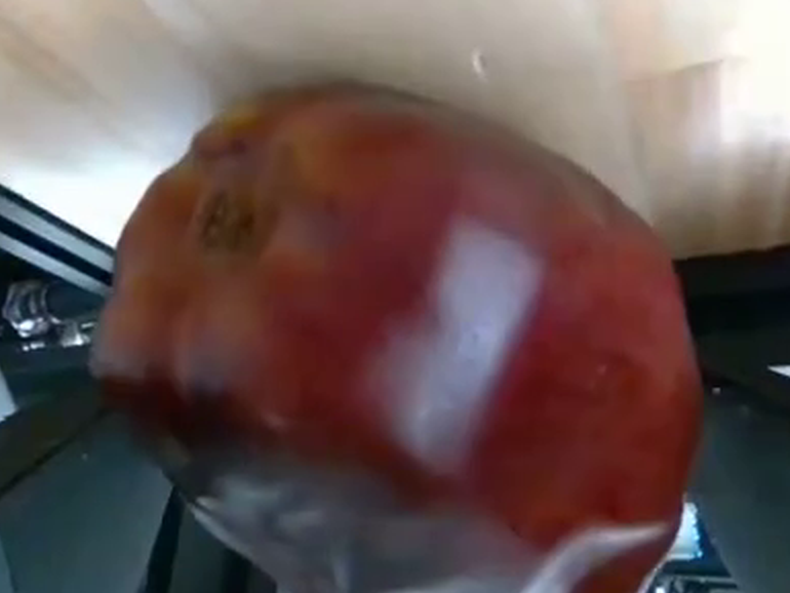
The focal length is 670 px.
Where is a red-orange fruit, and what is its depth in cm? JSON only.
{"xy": [401, 341], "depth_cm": 6.2}
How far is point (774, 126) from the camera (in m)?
0.080
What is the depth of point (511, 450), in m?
0.063
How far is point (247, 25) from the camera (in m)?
0.073
